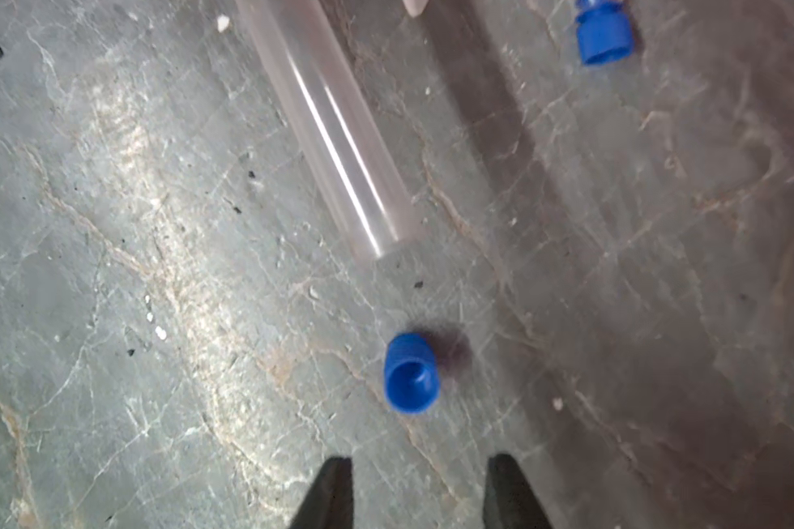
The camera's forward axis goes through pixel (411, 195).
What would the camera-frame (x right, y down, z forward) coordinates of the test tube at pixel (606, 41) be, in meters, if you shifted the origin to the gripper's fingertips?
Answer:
(0.056, -0.090, 0.064)
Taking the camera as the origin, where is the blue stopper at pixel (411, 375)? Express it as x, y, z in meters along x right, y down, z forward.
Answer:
(0.000, 0.053, 0.165)
